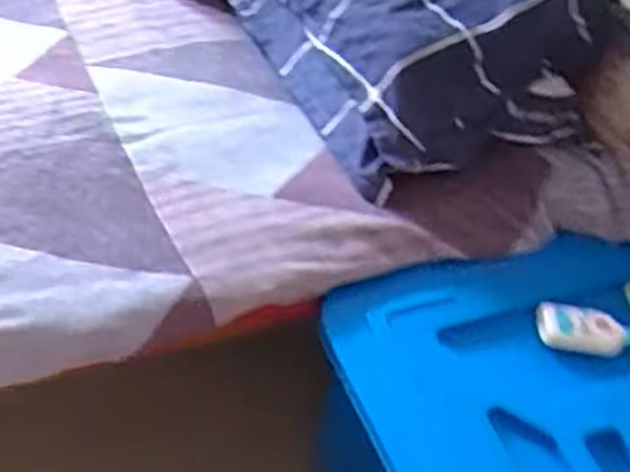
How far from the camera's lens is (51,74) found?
1.223 meters

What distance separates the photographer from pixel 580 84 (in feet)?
3.914

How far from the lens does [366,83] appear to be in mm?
1107

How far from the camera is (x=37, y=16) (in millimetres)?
1288

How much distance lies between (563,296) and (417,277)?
18.7cm

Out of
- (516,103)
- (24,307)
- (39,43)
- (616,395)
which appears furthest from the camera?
(39,43)

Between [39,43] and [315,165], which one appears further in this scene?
[39,43]

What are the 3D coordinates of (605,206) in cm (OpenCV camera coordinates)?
(38.9, -4.1, 115.3)

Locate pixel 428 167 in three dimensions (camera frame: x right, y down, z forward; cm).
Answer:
(15.0, -9.3, 110.9)

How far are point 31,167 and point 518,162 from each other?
658 mm

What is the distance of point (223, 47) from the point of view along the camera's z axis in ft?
4.341

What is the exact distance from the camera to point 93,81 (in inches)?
46.57

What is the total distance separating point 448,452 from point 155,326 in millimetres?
363

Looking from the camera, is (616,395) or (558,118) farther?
(558,118)

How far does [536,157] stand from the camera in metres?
1.138

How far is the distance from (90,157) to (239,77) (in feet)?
0.999

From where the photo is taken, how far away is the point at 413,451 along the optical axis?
94.6 centimetres

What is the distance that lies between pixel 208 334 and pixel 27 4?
677 millimetres

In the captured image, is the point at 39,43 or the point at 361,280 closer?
the point at 361,280

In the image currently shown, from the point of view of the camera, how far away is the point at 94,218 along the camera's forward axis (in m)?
1.019

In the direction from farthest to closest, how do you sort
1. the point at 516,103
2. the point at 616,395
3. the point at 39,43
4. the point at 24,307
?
1. the point at 39,43
2. the point at 516,103
3. the point at 616,395
4. the point at 24,307

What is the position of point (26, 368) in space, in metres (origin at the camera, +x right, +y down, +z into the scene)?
(-0.330, 0.153, 0.895)

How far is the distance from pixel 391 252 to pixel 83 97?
50.8 cm
